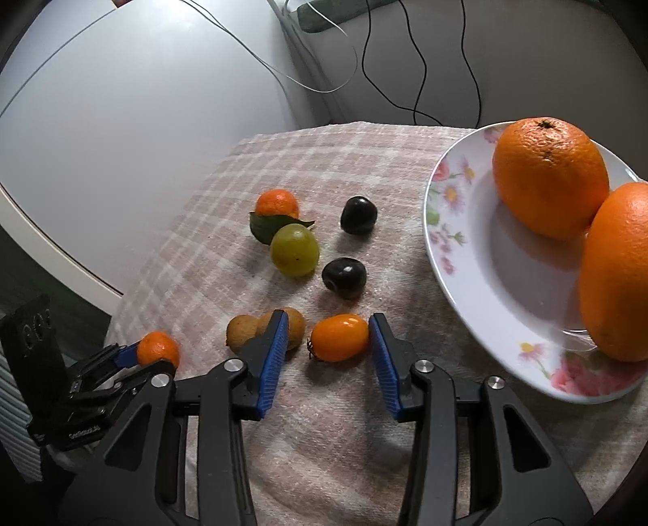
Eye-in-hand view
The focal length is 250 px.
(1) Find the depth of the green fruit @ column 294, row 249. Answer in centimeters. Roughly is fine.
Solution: 15 cm.
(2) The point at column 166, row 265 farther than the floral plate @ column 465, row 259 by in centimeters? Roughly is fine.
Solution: 16 cm.
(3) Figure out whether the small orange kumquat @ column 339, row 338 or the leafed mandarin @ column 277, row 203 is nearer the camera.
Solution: The small orange kumquat.
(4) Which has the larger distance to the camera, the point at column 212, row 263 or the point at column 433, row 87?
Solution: The point at column 433, row 87.
